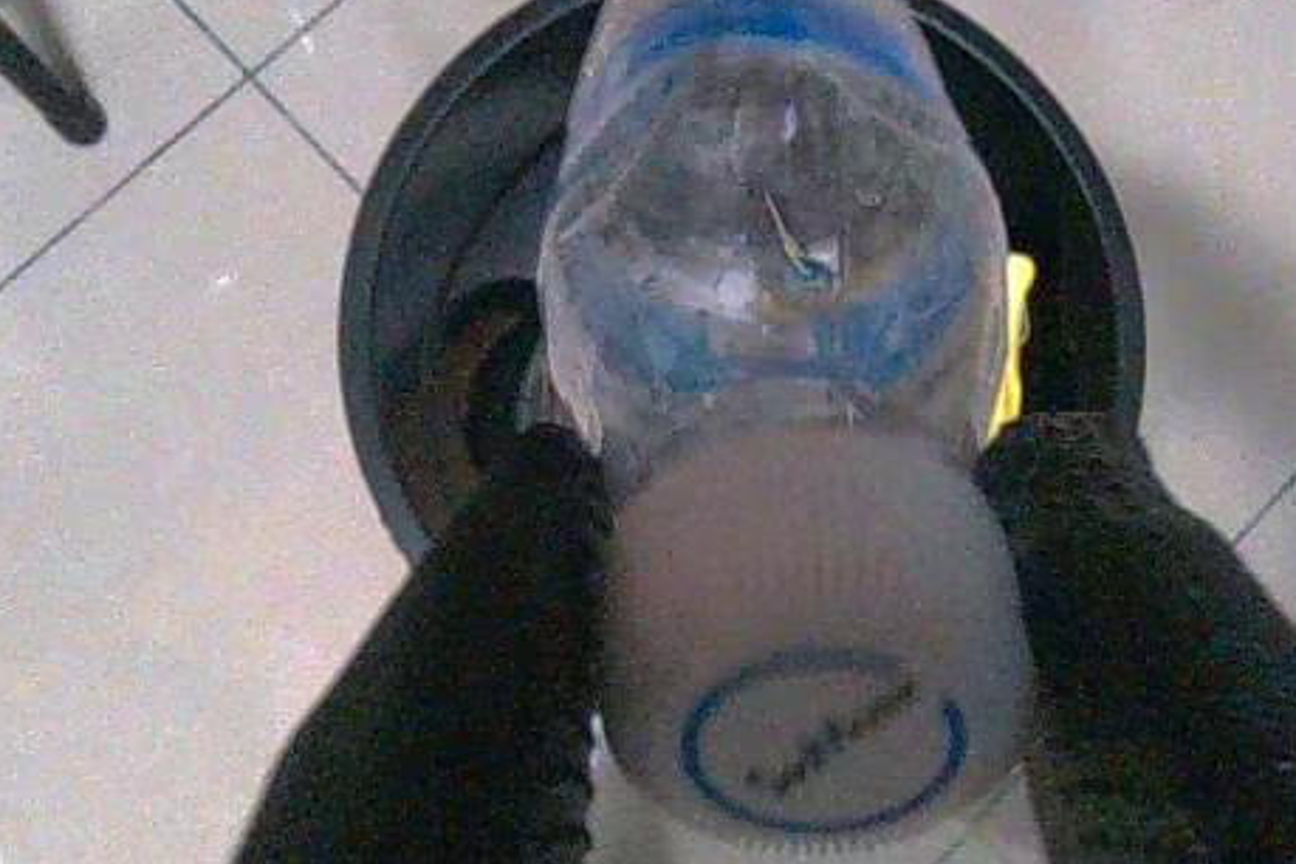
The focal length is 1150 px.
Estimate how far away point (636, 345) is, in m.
0.10
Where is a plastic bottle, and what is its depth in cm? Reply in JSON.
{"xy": [772, 258], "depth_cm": 10.2}
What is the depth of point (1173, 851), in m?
0.06
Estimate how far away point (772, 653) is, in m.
0.07
